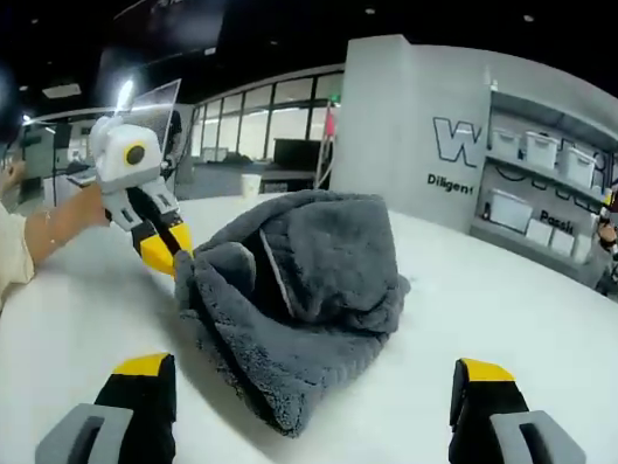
How far from the camera would you say the spot at pixel x=373, y=187 is? 2.72 m.
How far from the camera would you say the spot at pixel x=270, y=365 is? 0.13 m.
How far from the camera would you say the spot at pixel x=425, y=164 is? 2.35 m.
How far from the camera would you say the spot at pixel x=304, y=455 is? 0.11 m.
How far from the camera would you say the spot at pixel x=285, y=134 is? 4.16 m.
How far from the camera would you say the spot at pixel x=221, y=172 is? 2.46 m.
How far back from the lens is the spot at pixel x=465, y=133? 2.01 m.
